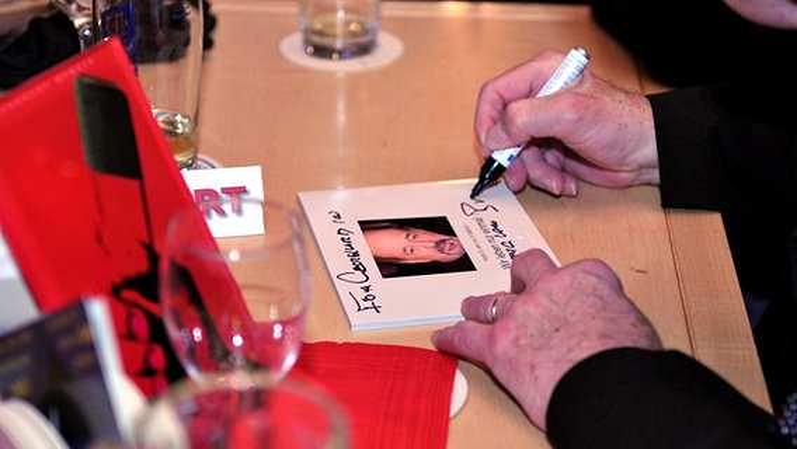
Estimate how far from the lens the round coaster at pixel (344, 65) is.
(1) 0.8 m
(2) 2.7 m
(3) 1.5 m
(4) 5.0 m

3

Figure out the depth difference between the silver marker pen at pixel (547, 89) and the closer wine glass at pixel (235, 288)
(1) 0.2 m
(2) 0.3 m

2

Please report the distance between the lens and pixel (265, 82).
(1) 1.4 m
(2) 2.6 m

1

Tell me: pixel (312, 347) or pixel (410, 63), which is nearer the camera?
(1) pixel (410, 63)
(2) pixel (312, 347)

2

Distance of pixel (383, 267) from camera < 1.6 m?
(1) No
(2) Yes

2

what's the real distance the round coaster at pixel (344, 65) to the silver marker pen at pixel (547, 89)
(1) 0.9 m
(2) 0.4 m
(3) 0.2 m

3

